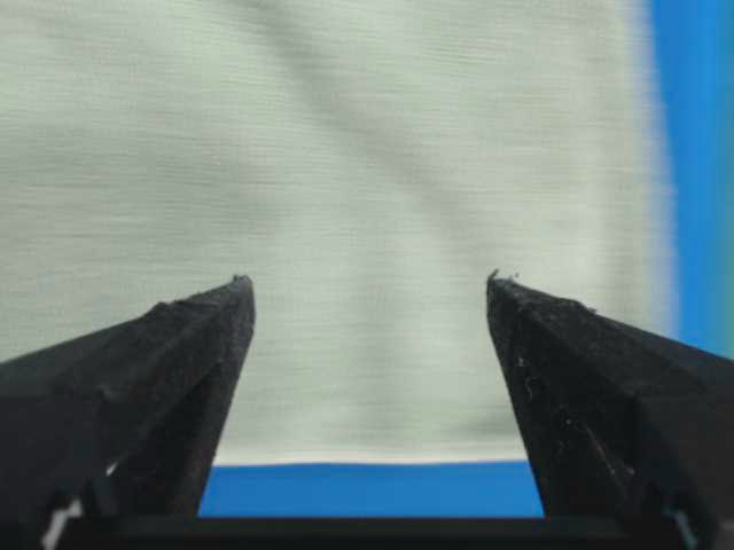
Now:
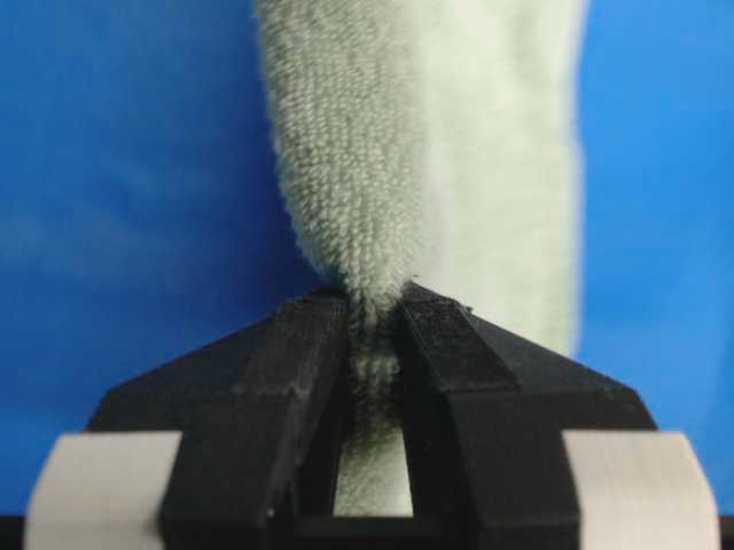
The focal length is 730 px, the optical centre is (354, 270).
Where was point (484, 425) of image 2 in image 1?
on the gripper
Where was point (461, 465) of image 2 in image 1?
on the gripper
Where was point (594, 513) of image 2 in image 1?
on the gripper
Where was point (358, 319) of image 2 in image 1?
moved
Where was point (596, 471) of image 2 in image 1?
on the gripper
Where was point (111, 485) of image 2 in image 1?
moved
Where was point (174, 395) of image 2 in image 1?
on the gripper
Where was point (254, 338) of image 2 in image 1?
on the gripper
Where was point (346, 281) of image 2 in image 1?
moved
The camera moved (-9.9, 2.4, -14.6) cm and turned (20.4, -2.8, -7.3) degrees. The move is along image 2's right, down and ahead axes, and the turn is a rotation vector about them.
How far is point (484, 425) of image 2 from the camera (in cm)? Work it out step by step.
Match in image 1: it moves with the camera, so can't triangulate
Depth: about 8.8 cm
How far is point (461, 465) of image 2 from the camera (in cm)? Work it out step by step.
Match in image 1: it moves with the camera, so can't triangulate
Depth: about 8.3 cm
